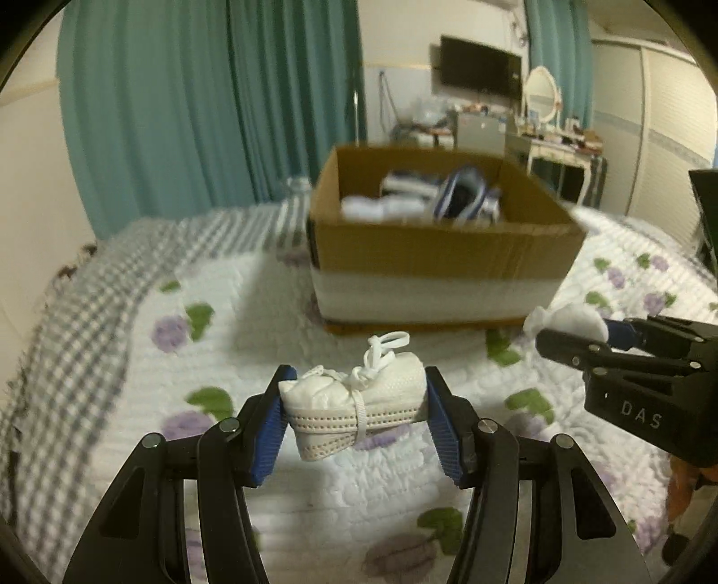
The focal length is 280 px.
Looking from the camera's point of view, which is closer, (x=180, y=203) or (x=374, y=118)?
(x=180, y=203)

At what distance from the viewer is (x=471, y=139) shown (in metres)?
1.45

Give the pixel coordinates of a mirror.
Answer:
(543, 97)

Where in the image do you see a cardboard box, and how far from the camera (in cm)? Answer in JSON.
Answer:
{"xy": [442, 261], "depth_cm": 16.9}

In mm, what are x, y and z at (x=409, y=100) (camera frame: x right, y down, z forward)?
(376, -1436, 1574)

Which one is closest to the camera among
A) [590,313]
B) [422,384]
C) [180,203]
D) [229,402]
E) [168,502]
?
[168,502]

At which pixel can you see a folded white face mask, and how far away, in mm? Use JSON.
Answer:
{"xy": [354, 407], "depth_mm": 93}

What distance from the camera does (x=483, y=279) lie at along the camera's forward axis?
0.590 feet

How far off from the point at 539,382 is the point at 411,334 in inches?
4.93

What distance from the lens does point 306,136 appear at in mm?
1748

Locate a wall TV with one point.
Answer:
(480, 74)

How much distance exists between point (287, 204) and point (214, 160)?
3.922 feet

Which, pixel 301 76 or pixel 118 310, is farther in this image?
pixel 301 76

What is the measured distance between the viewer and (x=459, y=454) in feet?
0.21

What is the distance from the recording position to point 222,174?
52.57 inches

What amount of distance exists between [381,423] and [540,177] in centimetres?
258.8

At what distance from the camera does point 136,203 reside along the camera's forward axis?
2.184 feet

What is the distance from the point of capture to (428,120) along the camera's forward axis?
1.41 m

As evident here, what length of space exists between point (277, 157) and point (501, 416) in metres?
2.10

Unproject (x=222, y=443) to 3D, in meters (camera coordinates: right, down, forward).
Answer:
(-0.038, 0.040, 0.064)

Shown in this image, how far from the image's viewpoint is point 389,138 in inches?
69.36

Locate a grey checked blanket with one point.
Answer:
(67, 324)
